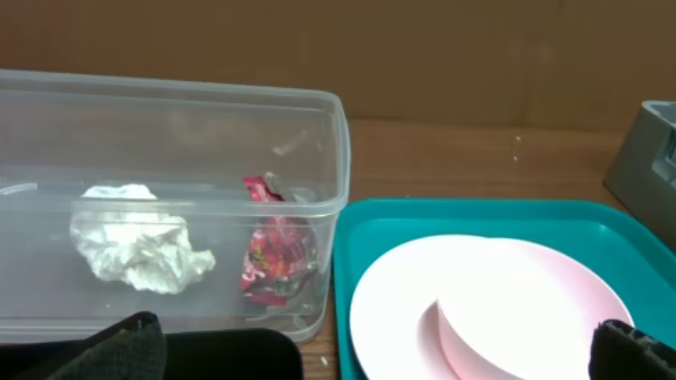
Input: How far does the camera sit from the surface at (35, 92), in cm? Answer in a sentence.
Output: Along the camera's viewing axis, the surface at (35, 92) is 38.7 cm out.
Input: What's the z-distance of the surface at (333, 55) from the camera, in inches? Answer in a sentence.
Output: The surface at (333, 55) appears at a camera distance of 22.7 in.
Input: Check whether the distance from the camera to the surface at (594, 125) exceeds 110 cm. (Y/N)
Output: N
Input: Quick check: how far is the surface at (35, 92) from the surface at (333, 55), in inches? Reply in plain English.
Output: Straight-line distance, the surface at (35, 92) to the surface at (333, 55): 12.7 in.
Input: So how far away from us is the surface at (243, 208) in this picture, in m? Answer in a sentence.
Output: In camera coordinates, the surface at (243, 208) has a depth of 0.243 m.
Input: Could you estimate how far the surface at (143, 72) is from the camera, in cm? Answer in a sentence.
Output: From where the picture was taken, the surface at (143, 72) is about 58.8 cm away.
